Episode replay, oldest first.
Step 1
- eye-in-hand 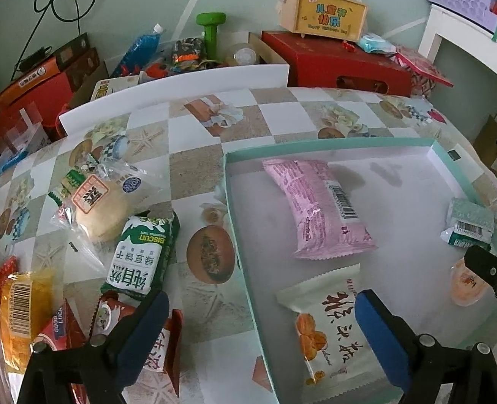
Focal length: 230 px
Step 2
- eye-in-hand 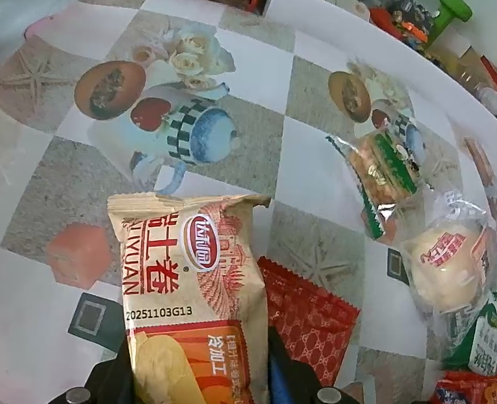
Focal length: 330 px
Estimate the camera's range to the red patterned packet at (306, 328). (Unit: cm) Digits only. 13
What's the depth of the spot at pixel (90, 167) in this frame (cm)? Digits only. 15
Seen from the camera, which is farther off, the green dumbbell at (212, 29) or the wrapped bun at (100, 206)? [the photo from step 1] green dumbbell
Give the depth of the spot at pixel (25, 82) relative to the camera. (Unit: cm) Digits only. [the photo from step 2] 14
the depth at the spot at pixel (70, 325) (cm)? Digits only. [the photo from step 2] 11
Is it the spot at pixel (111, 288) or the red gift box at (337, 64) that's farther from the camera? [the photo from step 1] red gift box at (337, 64)
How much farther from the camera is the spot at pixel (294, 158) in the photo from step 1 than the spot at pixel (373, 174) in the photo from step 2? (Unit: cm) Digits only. 4
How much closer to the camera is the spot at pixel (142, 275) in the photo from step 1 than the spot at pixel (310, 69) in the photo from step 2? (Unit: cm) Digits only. 8
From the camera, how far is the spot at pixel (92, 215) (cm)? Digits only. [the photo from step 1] 16
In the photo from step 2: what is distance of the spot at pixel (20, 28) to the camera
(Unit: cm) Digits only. 18
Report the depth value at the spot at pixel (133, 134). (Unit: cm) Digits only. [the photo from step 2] 16
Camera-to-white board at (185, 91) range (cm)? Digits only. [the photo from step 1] 33
